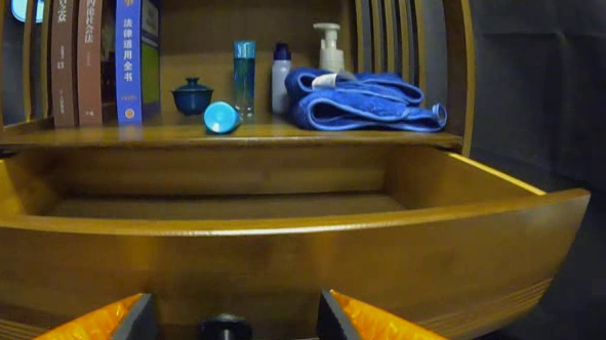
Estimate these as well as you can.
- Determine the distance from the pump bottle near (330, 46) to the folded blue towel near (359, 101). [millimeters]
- 238 mm
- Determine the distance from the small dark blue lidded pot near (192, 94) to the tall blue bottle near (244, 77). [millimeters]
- 99 mm
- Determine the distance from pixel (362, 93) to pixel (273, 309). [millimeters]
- 321 mm
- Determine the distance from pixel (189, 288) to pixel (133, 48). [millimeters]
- 451 mm
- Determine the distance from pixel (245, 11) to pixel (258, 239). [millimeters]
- 614 mm
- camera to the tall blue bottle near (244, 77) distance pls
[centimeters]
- 55.7 cm
